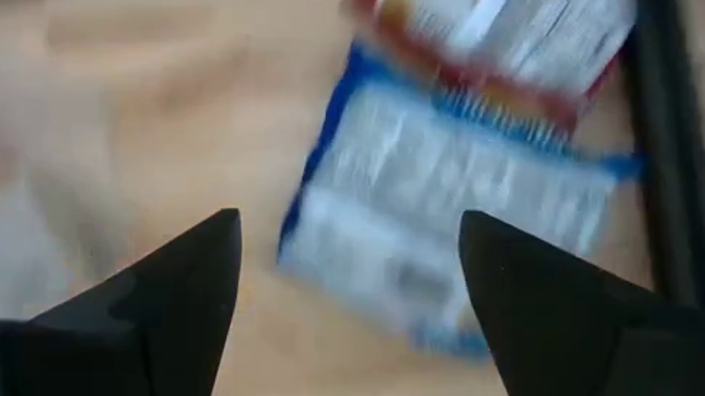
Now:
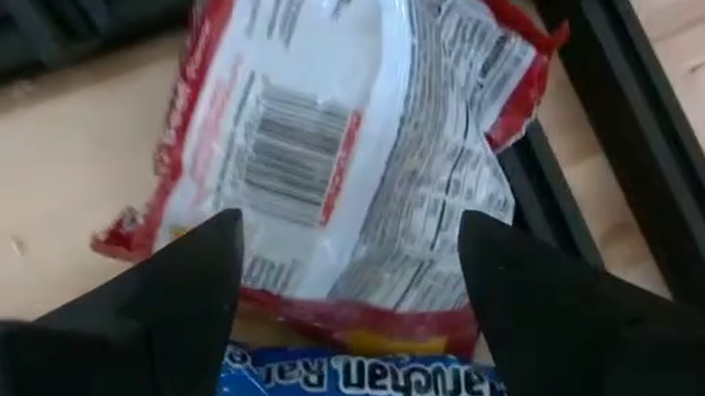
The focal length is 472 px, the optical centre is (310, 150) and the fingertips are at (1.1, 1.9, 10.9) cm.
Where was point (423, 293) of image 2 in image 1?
[539, 63]
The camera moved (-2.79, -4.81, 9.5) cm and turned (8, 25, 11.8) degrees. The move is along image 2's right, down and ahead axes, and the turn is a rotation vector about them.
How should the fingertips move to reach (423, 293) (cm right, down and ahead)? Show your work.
Match in image 1: (539, 63)
Lens distortion: small
Corrected for the turn = (539, 63) rotated by (-8, -25, -11.8) degrees = (303, 115)
Disparity in y = 115 − 293 = -178 px
Pixels from centre = 115 − 150 = -35 px
Depth = (focal length × move down − pixels from centre × move ahead) / disparity = (472 × (-4.81) − (-35) × 9.5) / (-178) = (-2270.32 − (-332.5)) / (-178) = -1937.82 / (-178) = 10.9 cm
Right of the camera = (x − centre x) × depth / focal length = (423 − 310) × 10.9 / 472 = 2.6 cm
Down from the camera = (y − centre y) × depth / focal length = (293 − 150) × 10.9 / 472 = 3.3 cm
From the fingertips = (right, down, depth) − fingertips = (2.6, 3.3, 10.9) − (1.1, 1.9, 10.9) = (1.5, 1.4, 0.0) cm
If I closed now, would that point be between the fingertips? maybe
